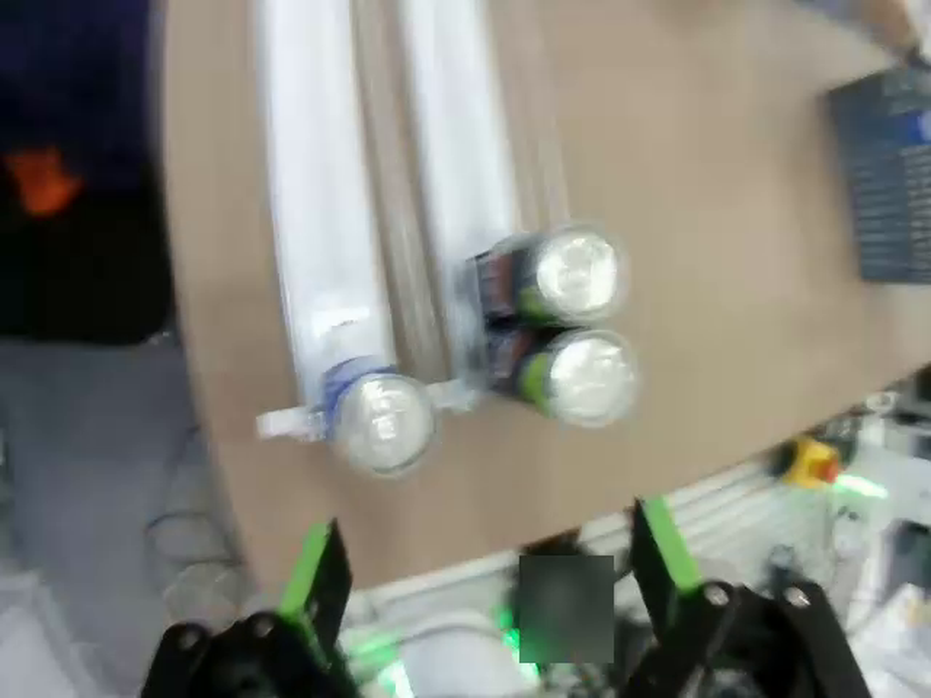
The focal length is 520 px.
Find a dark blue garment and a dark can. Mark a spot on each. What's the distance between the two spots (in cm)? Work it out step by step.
Dark blue garment: at (73, 54), depth: about 46.1 cm
Dark can: at (579, 374), depth: about 27.9 cm
Gap across the image: about 74.4 cm
Depth gap = 46.1 - 27.9 = 18.2 cm
Straight-line distance = sqrt(gap across the image^2 + depth gap^2) = sqrt(74.4^2 + 18.2^2) = 76.6 cm
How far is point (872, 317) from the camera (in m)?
0.615
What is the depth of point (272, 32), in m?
0.325
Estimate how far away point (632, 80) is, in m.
0.444
